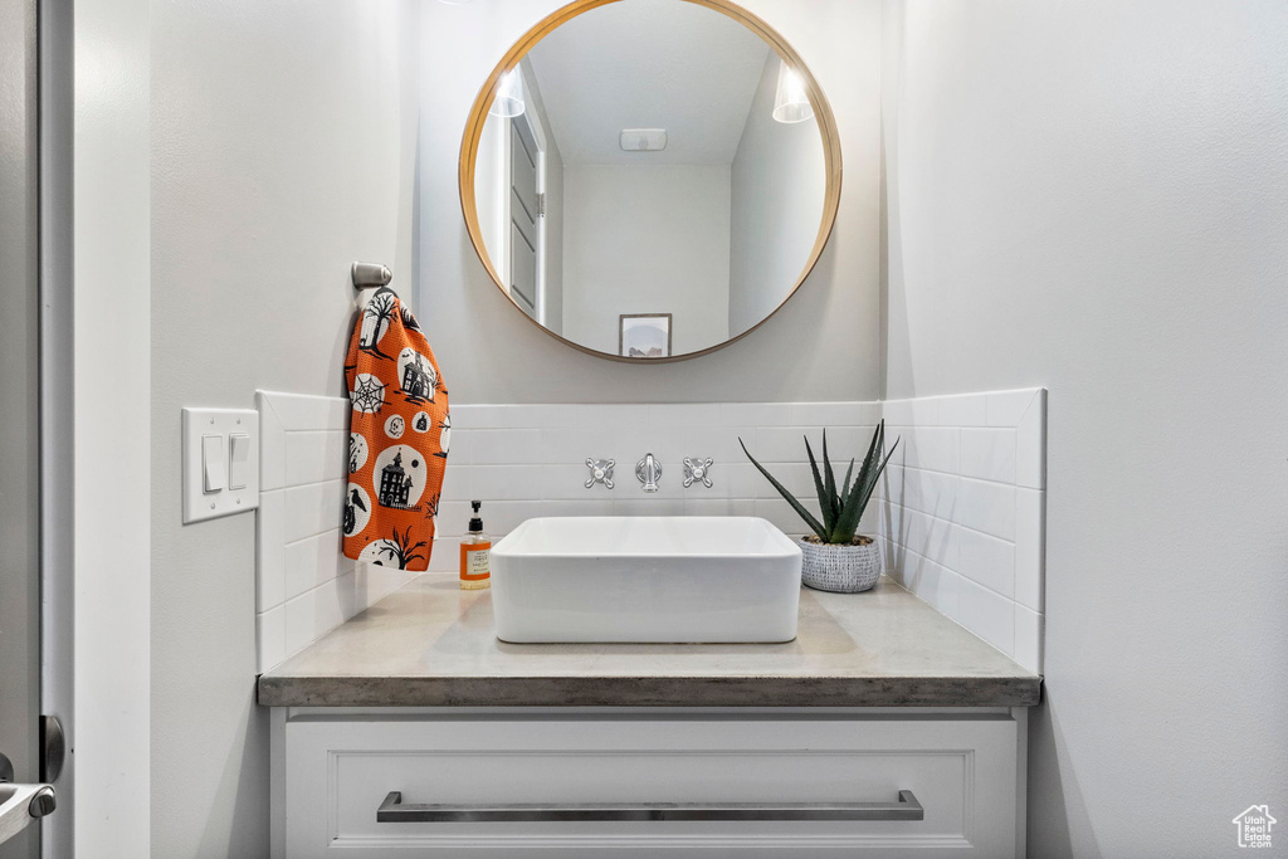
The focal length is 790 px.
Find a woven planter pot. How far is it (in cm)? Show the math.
Location: (842, 566)
Opposite edges: (801, 565), (883, 567)
Size in the image = √((883 - 801)² + (567 - 565)²) = 82 px
True size ≈ 13.5 cm
Distance = focal length × true size / size in the image = 790 × 13.5 / 82 = 130.1 cm
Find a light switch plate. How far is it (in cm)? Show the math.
Location: (194, 468)
Opposite edges: (213, 518), (223, 409)
Size in the image = √((223 - 213)² + (518 - 409)²) = 109 px
True size ≈ 12.1 cm
Distance = focal length × true size / size in the image = 790 × 12.1 / 109 = 87.7 cm
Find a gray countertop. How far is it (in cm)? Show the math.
Location: (800, 669)
Opposite edges: (272, 669), (1038, 683)
Size in the image = √((1038 - 272)² + (683 - 669)²) = 766 px
True size ≈ 95.0 cm
Distance = focal length × true size / size in the image = 790 × 95.0 / 766 = 98.0 cm
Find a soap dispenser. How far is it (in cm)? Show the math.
Location: (476, 554)
Opposite edges: (476, 590), (477, 501)
Size in the image = √((477 - 476)² + (590 - 501)²) = 89 px
True size ≈ 15.2 cm
Distance = focal length × true size / size in the image = 790 × 15.2 / 89 = 134.9 cm
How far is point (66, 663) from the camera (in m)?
0.715
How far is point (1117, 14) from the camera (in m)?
0.841
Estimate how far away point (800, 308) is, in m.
1.481
